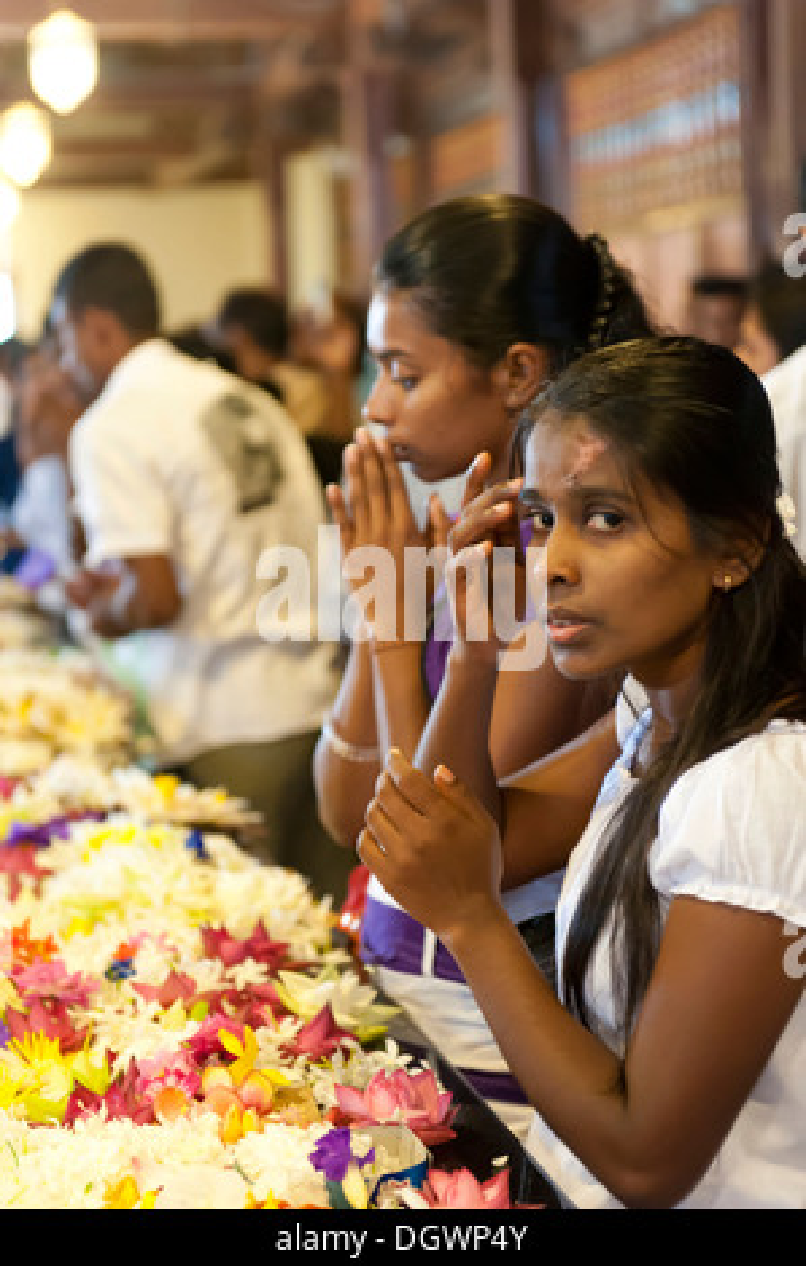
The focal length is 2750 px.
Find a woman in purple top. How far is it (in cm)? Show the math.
Location: (438, 429)
Edge pixels: (421, 1027), (486, 195)
Span in pixels = √((486 − 421)² + (1027 − 195)²) = 835 px
Physical span ≈ 73.7 cm
Depth = focal length × physical span / span in pixels = 2750 × 73.7 / 835 = 242.7 cm
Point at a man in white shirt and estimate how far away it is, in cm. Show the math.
Location: (192, 553)
Edge pixels: (101, 246), (322, 887)
Span in pixels = √((322 − 101)² + (887 − 246)²) = 678 px
Physical span ≈ 92.7 cm
Depth = focal length × physical span / span in pixels = 2750 × 92.7 / 678 = 376.0 cm
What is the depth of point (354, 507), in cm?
245.4
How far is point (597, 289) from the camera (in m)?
2.461
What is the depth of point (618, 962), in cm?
197.6
